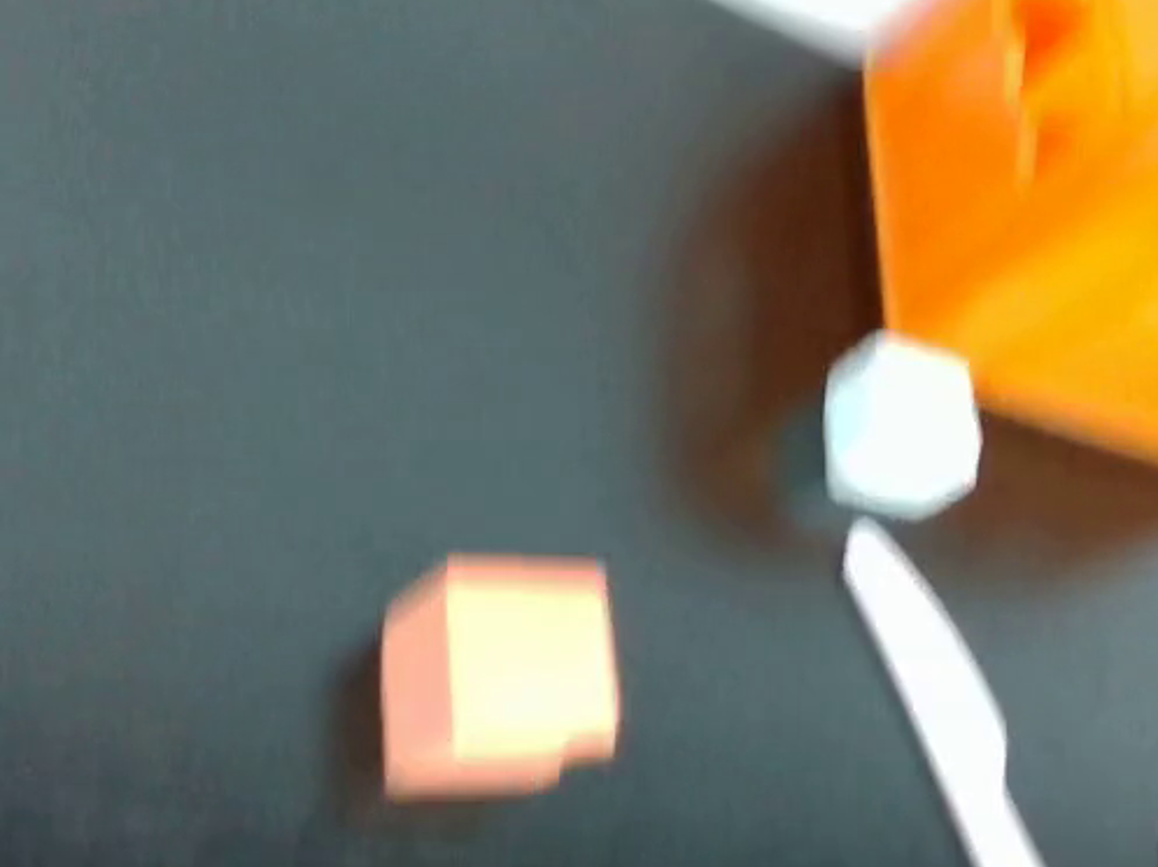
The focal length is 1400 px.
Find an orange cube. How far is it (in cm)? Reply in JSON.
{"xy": [499, 660], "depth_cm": 30.4}
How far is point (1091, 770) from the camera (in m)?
0.436
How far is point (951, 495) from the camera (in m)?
0.464
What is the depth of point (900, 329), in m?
0.477
